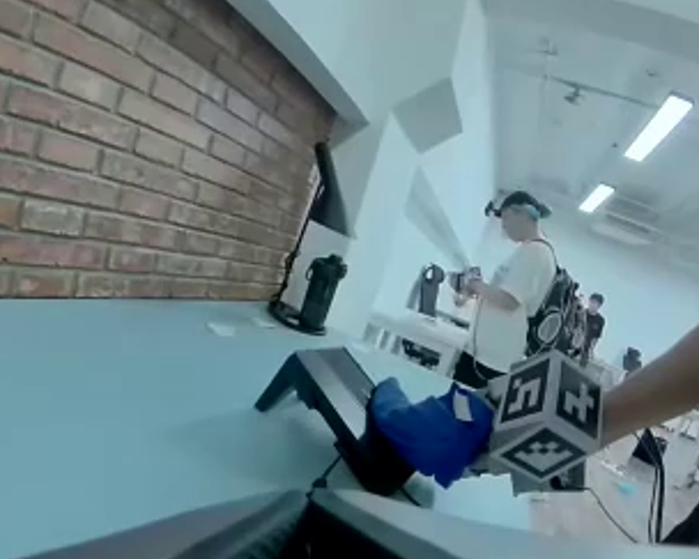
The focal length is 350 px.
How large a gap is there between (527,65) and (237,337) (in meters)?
3.617

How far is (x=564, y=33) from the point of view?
2318 mm

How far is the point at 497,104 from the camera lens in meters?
3.700

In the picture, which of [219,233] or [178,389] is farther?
[219,233]

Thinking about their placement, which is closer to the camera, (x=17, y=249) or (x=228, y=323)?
(x=17, y=249)

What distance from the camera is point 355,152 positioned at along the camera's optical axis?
114.1 cm

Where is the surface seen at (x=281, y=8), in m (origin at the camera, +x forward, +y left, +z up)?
(0.618, 0.123, 0.564)

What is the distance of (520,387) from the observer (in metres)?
0.283

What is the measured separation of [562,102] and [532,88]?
360 millimetres

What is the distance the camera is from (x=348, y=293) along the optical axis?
123.4 cm

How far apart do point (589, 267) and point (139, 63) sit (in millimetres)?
6041

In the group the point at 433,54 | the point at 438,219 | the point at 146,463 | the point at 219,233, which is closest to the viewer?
the point at 146,463

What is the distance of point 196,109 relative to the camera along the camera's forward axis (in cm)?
67.4

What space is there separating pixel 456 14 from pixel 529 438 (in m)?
1.343

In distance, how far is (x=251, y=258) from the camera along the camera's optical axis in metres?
0.996

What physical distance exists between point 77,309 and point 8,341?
7.38 inches

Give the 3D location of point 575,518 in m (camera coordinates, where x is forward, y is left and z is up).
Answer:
(1.767, -1.515, -1.488)

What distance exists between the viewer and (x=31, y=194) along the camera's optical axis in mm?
422

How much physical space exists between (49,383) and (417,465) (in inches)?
16.02

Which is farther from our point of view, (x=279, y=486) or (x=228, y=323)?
(x=228, y=323)

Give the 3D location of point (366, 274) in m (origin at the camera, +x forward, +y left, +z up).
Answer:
(1.334, -0.067, 0.018)

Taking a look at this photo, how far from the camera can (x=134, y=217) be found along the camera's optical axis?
616mm

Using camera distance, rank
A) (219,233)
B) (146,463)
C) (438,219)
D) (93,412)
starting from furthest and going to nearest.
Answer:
(438,219), (219,233), (93,412), (146,463)
